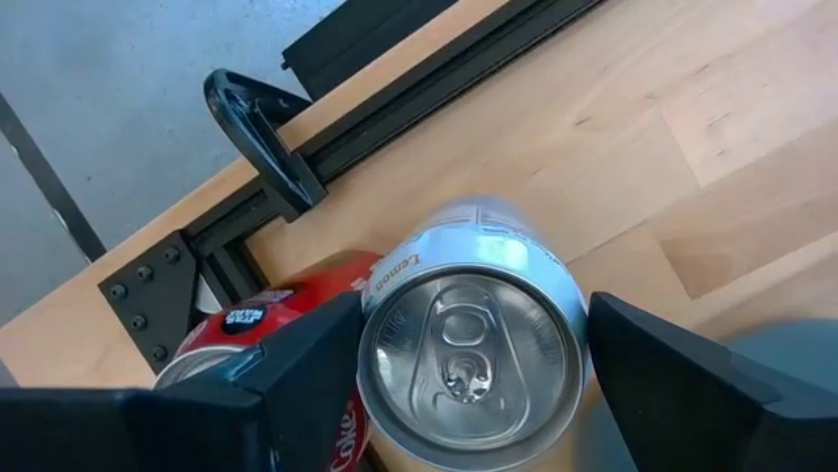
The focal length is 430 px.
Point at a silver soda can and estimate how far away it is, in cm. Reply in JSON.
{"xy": [473, 354], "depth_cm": 10.2}
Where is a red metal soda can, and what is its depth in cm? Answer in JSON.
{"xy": [233, 328], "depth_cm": 12.8}
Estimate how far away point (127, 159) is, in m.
1.203
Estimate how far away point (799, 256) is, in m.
0.200
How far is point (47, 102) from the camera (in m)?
1.219
